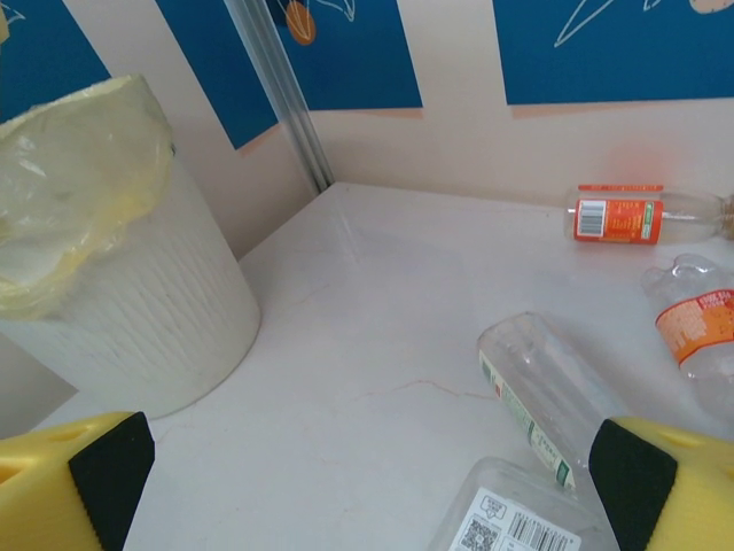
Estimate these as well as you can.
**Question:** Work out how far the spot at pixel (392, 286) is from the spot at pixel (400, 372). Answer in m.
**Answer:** About 0.131 metres.

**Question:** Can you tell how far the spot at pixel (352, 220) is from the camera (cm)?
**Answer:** 69.3 centimetres.

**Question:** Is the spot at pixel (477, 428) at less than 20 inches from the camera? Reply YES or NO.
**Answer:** YES

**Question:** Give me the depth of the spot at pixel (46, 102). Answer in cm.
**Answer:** I'd estimate 54.5 centimetres.

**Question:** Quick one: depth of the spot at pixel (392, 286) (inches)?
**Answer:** I'd say 21.2 inches.

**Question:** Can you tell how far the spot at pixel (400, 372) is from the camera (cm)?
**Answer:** Estimated at 43.5 centimetres.

